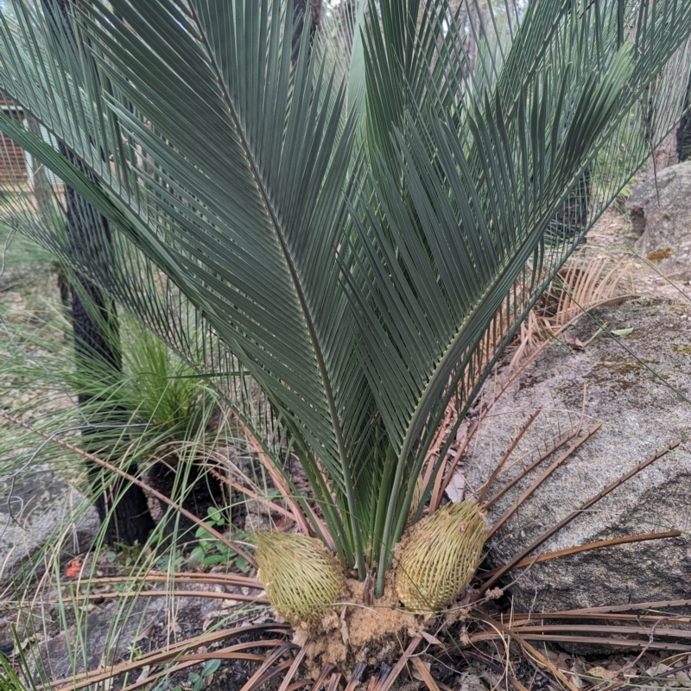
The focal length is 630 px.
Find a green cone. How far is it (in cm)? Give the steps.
Location: (440, 556)
Edge pixels: (407, 606), (475, 503)
Apparent size = √((475 - 407)² + (606 - 503)²) = 123 px
Actual size ≈ 28.0 cm
Distance from the camera = focal length · actual size / apparent size = 630 · 28.0 / 123 = 143.4 cm
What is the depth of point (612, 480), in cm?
165.4
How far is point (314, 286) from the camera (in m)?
1.149
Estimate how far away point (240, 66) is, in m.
0.929
